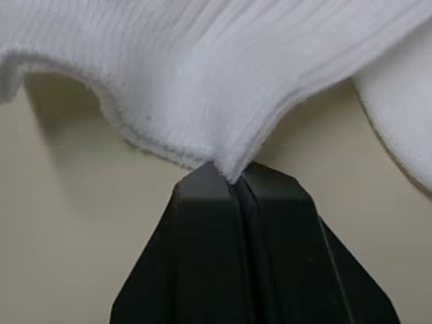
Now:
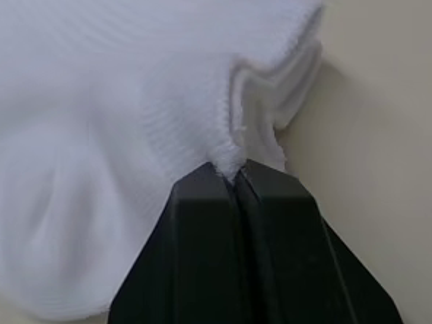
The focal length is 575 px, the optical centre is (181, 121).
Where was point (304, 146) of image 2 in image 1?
out of view
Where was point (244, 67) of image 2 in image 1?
moved
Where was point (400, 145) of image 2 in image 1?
out of view
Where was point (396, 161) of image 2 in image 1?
out of view
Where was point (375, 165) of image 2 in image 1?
out of view
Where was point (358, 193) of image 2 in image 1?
out of view
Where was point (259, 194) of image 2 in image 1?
on the gripper
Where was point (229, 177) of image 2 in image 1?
on the gripper
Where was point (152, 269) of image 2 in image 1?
on the gripper
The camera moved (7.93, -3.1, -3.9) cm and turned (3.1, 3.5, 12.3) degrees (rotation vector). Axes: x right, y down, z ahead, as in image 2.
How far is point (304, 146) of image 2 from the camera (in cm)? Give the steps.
In image 1: out of view, so can't triangulate
Estimated depth ≈ 13.5 cm
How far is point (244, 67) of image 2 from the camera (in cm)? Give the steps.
In image 1: it moved, so can't triangulate
Estimated depth ≈ 10.9 cm
